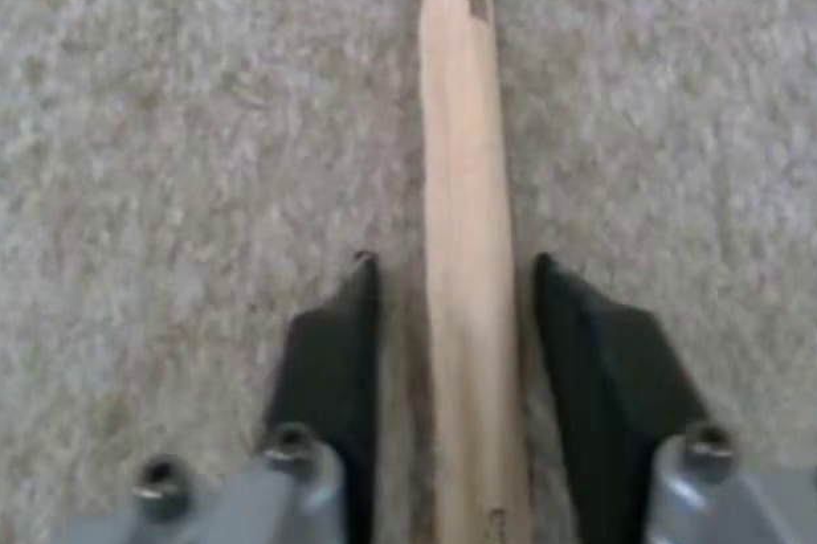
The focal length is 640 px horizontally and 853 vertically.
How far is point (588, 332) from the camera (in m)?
0.097
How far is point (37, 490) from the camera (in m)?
0.125
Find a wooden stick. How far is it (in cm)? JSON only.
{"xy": [465, 277], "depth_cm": 11.5}
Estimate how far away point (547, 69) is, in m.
0.141
